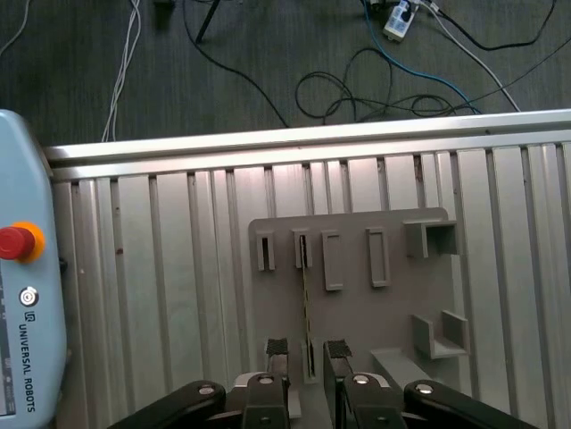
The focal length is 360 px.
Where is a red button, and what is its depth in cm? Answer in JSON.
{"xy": [16, 240], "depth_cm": 29.9}
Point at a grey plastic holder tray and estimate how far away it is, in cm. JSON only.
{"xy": [379, 268], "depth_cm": 35.4}
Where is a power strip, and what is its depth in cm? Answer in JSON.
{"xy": [403, 13], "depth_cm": 122.7}
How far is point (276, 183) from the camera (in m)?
0.369
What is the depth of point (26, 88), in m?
1.197
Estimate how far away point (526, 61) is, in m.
1.276
